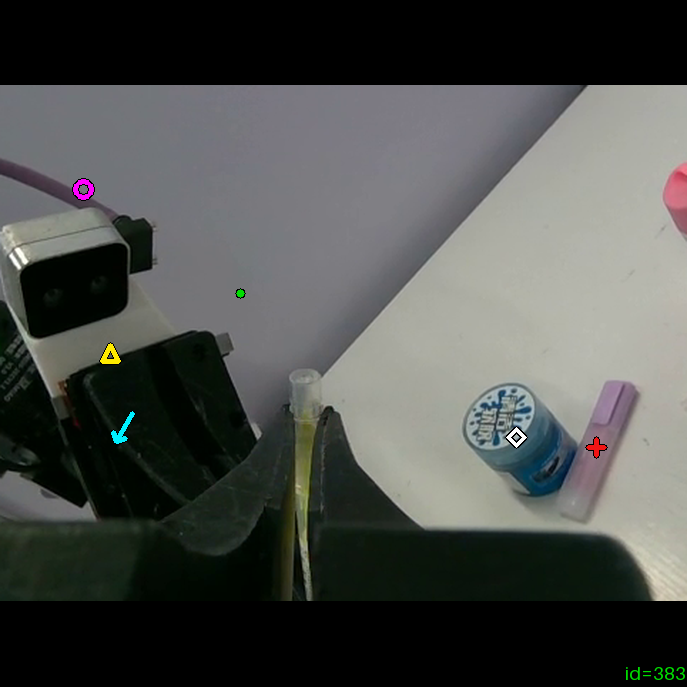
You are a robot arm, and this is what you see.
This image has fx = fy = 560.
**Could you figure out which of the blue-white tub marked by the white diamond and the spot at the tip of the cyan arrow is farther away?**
the blue-white tub marked by the white diamond

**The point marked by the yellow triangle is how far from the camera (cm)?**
about 22.6 centimeters

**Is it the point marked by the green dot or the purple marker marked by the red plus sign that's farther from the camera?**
the point marked by the green dot

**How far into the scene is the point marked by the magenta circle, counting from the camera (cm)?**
about 64.6 centimeters

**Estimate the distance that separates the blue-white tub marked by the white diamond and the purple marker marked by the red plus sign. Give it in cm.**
about 7.1 centimeters

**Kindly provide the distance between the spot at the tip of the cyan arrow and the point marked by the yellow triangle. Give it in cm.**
about 3.8 centimeters

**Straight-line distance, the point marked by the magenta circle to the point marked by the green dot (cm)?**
about 22.7 centimeters

